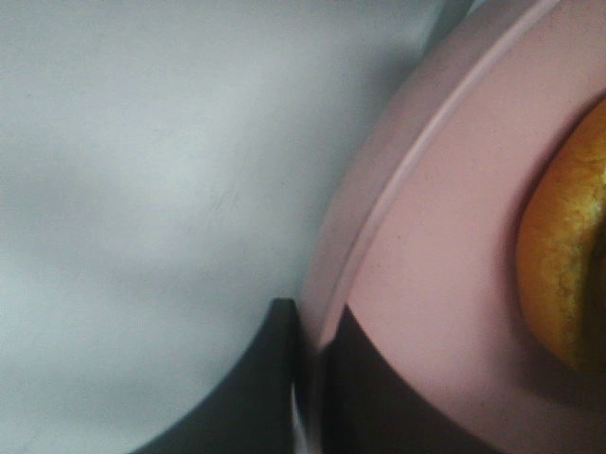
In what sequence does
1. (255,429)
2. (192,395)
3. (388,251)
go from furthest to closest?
(192,395) > (388,251) > (255,429)

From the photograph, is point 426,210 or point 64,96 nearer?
point 426,210

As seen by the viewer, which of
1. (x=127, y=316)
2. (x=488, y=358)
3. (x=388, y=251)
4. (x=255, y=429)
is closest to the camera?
(x=255, y=429)

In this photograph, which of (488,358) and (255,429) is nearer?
(255,429)

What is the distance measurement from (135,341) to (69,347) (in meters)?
0.025

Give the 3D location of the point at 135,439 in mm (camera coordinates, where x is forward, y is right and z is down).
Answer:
(215, -76, 104)

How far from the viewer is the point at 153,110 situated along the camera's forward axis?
17.9 cm

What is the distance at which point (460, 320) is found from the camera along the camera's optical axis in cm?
13.7

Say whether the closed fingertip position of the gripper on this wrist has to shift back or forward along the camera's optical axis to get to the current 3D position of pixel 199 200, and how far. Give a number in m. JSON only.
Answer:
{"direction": "forward", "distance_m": 0.077}

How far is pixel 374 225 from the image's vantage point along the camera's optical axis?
8.1 centimetres

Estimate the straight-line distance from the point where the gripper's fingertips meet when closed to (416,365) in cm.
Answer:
3.5

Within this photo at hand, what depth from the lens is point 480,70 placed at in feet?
0.250

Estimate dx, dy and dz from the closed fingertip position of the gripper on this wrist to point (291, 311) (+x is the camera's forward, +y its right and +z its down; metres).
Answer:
(-0.014, -0.003, -0.008)

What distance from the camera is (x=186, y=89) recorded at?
18.3 cm

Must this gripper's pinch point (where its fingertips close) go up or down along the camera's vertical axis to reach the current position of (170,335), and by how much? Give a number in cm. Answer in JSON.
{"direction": "down", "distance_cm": 2.5}

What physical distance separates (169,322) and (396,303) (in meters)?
0.120

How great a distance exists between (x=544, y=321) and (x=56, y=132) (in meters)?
0.169

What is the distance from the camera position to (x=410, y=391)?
3.08 inches

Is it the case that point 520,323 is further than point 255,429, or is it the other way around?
point 520,323

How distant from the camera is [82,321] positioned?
0.189 meters

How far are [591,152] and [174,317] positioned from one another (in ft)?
0.550

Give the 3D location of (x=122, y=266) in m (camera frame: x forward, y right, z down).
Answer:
(0.190, -0.072, 0.023)

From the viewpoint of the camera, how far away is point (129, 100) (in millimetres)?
174

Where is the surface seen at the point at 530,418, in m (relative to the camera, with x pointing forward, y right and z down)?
(0.155, 0.074, 0.068)

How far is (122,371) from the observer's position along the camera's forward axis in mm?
203

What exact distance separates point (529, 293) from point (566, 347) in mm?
17
